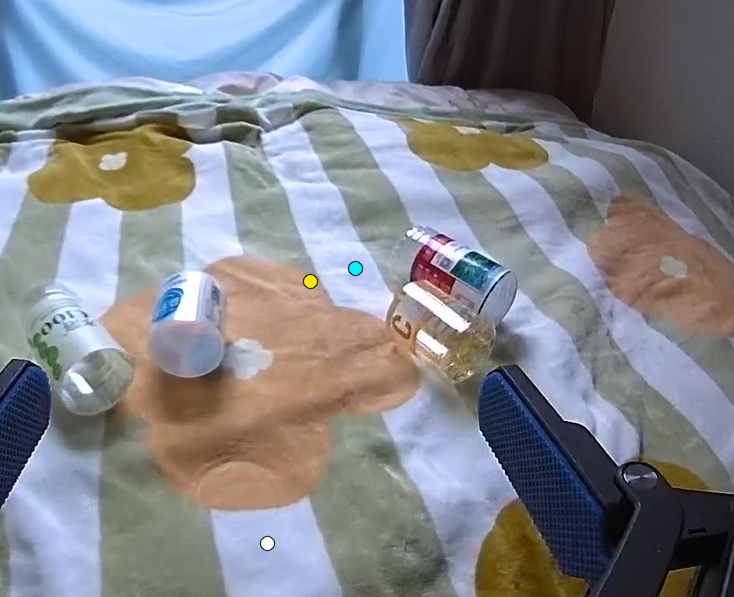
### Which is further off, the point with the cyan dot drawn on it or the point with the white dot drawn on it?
That's the point with the cyan dot drawn on it.

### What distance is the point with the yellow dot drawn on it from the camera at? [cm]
Depth: 54.4 cm.

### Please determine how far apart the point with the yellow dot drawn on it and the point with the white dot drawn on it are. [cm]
They're about 30.2 cm apart.

